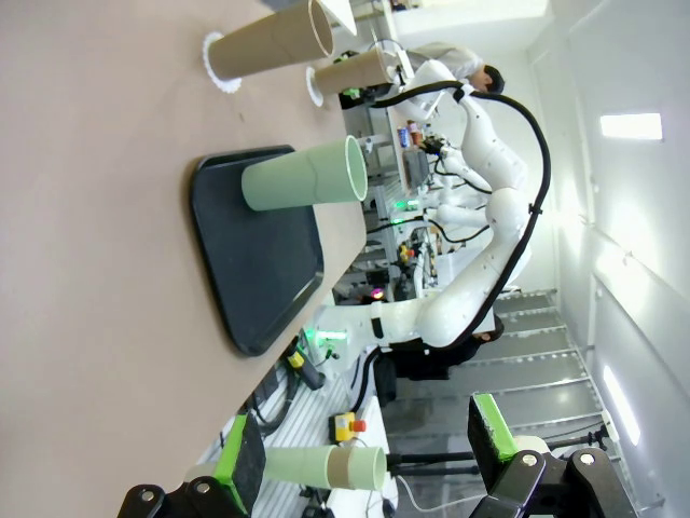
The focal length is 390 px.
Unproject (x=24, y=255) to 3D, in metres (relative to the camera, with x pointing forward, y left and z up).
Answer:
(0.219, 0.235, 0.008)

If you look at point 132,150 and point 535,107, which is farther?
point 535,107

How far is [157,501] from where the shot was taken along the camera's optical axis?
8.0 centimetres

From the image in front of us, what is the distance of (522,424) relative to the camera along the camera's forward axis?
3.284 m

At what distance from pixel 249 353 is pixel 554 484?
0.437m

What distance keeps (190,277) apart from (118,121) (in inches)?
7.27

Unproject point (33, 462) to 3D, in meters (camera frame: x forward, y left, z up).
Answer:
(0.192, 0.225, -0.142)

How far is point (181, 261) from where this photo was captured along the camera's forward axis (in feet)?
1.308

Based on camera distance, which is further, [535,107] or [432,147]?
[535,107]

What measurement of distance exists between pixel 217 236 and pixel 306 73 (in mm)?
549

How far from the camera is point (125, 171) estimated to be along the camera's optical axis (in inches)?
12.85

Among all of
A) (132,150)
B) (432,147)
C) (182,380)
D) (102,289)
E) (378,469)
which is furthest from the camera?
(432,147)

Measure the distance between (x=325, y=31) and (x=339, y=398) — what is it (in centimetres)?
101.2

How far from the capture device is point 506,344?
4411 mm

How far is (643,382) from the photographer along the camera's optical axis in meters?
2.534

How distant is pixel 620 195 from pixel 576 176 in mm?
948

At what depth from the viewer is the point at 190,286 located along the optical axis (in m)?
0.408

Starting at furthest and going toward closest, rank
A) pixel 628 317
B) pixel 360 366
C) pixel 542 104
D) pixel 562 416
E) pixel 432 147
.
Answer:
pixel 542 104
pixel 562 416
pixel 628 317
pixel 432 147
pixel 360 366

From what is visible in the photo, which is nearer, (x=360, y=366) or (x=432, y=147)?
(x=360, y=366)

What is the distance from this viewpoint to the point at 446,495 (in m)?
3.142

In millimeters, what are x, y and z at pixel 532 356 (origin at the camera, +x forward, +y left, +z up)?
(4068, -2143, -1030)

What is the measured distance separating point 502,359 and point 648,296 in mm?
2006

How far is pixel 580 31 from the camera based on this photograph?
274.1 cm
